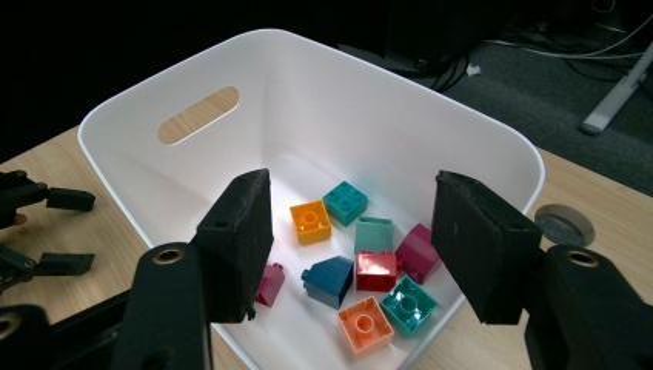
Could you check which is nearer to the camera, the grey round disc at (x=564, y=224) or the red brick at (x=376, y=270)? The red brick
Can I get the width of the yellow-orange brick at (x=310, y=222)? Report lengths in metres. Roughly 0.033 m
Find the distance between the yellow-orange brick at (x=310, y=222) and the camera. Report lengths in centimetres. Roughly 30.3 cm
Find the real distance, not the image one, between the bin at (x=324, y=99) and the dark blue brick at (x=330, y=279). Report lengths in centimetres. Roughly 15.7 cm
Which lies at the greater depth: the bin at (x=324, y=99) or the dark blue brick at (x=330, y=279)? The bin
